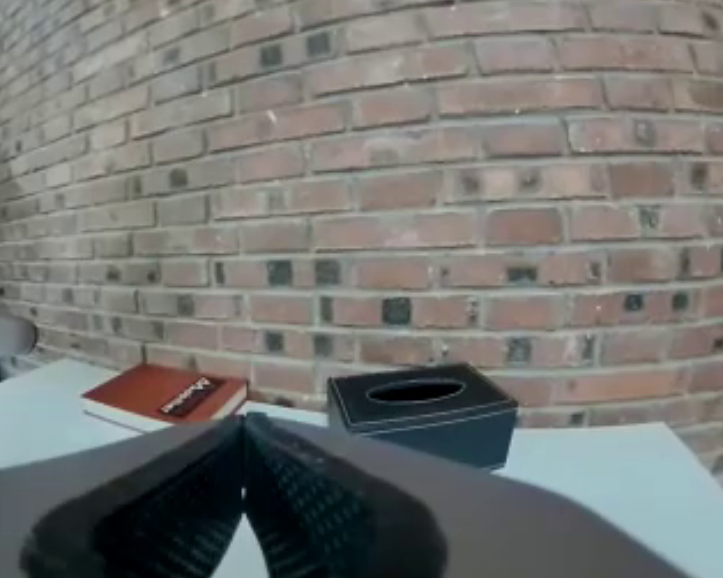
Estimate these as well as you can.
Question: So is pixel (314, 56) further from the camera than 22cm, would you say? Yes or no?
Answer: Yes

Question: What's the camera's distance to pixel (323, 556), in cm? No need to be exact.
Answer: About 8cm

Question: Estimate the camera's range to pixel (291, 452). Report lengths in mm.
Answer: About 88mm

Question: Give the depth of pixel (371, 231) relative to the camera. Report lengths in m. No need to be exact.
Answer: About 0.50m

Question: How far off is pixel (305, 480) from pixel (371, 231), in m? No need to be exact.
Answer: About 0.44m

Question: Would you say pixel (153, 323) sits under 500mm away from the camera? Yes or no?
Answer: No

